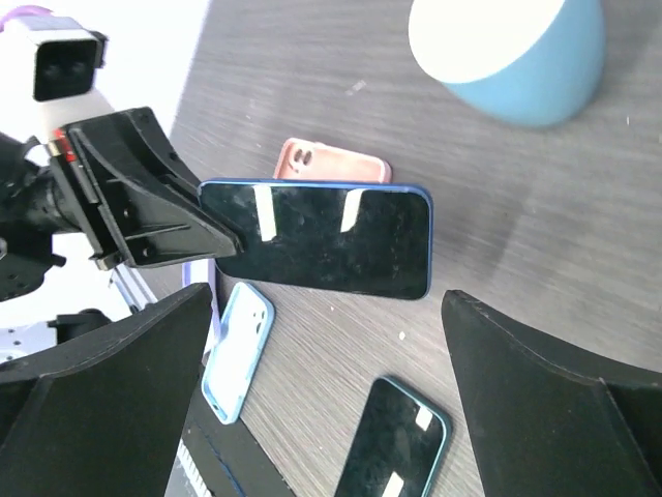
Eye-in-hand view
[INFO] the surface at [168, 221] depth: 26.3 cm
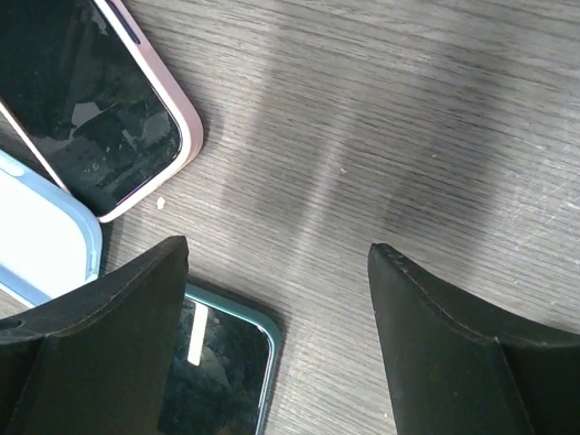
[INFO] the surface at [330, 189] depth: 15.7 cm
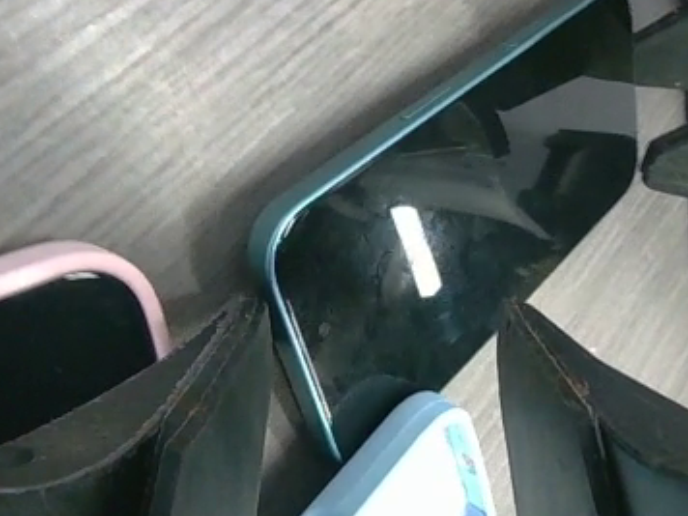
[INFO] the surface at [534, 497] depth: 10.9 cm
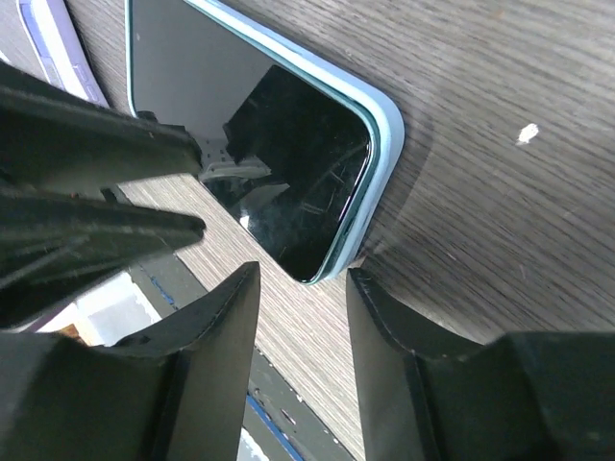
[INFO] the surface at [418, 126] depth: 10.9 cm
